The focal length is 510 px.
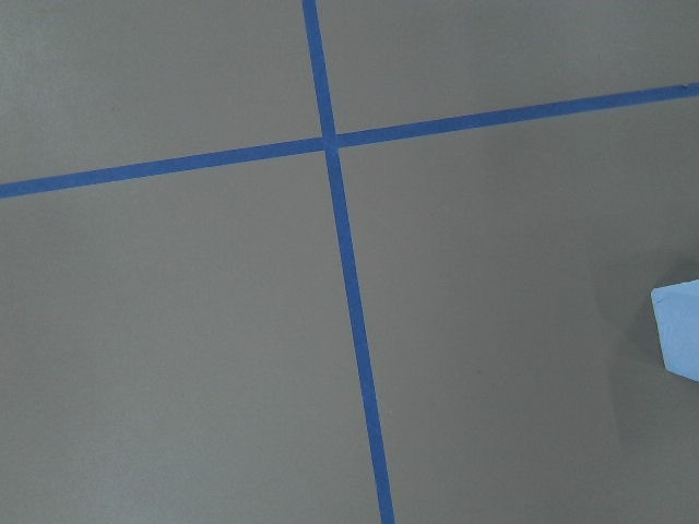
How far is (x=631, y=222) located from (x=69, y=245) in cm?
42.0

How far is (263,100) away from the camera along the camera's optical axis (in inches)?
14.75

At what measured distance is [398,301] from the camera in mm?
379

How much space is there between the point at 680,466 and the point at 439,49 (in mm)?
367

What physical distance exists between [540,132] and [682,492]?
0.975 ft

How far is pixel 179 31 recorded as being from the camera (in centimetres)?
37.3

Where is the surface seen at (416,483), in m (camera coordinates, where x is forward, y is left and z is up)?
(0.382, -0.051, -0.165)

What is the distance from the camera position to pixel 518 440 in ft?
1.26

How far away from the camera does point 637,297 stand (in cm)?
38.3

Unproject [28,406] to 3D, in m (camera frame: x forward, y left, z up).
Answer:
(0.375, 0.238, -0.106)

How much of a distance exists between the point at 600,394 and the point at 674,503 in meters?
0.10

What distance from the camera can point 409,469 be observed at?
38.2 centimetres

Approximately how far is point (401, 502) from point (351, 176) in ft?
0.81

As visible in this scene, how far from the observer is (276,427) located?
0.38 m

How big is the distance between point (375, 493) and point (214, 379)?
14.8 cm

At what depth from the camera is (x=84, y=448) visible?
14.81 inches

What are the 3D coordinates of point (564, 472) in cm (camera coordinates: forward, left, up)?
(38.4, -16.3, -15.8)

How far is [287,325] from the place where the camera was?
378 mm
